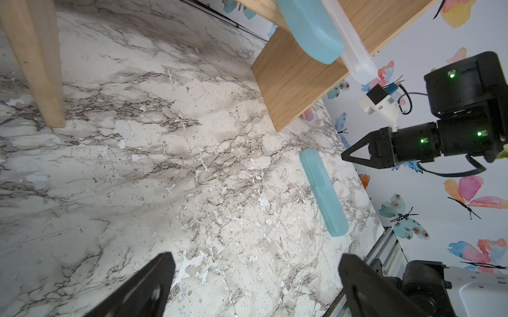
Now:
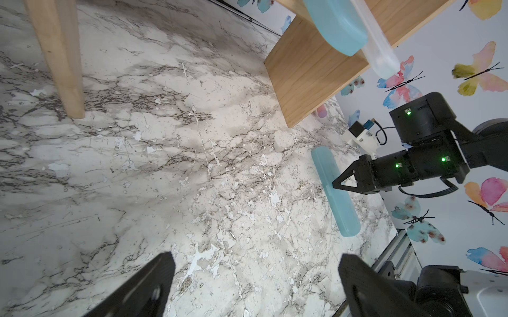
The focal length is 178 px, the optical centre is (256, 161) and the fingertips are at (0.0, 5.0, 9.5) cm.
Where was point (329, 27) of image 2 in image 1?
[306, 38]
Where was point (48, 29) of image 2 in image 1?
[24, 41]
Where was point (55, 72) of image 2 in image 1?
[32, 82]
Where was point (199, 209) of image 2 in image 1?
[187, 216]
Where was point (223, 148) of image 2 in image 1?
[211, 154]
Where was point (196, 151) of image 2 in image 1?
[183, 158]
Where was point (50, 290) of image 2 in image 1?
[28, 307]
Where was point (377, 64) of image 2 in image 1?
[355, 71]
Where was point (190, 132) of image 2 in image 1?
[177, 138]
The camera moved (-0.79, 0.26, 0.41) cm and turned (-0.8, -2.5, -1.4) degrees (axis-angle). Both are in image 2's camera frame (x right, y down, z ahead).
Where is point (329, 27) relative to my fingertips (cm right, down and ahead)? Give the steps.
Same point in image 1: (306, 38)
Lens distortion: small
With the camera's turn undone = (306, 38) rotated by (0.8, 2.5, 1.4) degrees = (318, 34)
Parallax in x = 318 - 329 = -11 px
Pixels from centre = 318 - 256 = 62 px
Depth = (focal length × move right - pixels from centre × move ahead) / parallax = (178 × (-0.79) - 62 × 0.41) / (-11) = (-140.62 - 25.42) / (-11) = -166.04 / (-11) = 15.1 cm
Right of the camera ≈ 6.2 cm
Down from the camera ≈ -10.7 cm
From the fingertips = (right, down, depth) - fingertips = (6.2, -10.7, 15.1) - (0.0, 5.0, 9.5) = (6.2, -15.7, 5.6) cm
Between the fingers? no
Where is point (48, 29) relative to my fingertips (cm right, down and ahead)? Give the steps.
Same point in image 1: (24, 41)
Lens distortion: small, but non-square pixels can throw off triangulation
Estimated depth ≈ 12.7 cm
Right of the camera ≈ -14.8 cm
Down from the camera ≈ -8.8 cm
From the fingertips = (right, down, depth) - fingertips = (-14.8, -8.8, 12.7) - (0.0, 5.0, 9.5) = (-14.8, -13.8, 3.2) cm
Between the fingers? no
